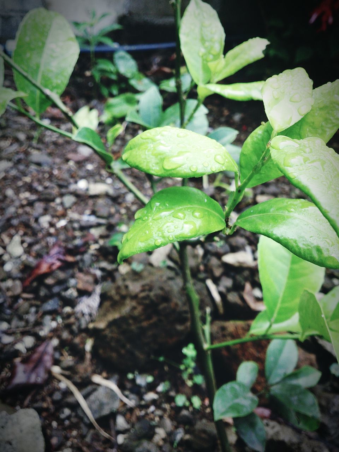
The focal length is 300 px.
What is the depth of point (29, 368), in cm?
31.1
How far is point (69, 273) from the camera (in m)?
0.38
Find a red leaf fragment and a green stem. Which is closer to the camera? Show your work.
Red leaf fragment: pixel (49, 263), depth ~ 37.3 cm
Green stem: pixel (251, 339), depth ~ 22.3 cm
Comparison: 22.3 < 37.3
Closer: green stem
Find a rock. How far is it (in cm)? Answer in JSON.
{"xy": [141, 318], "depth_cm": 33.0}
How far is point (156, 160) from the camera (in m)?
0.14
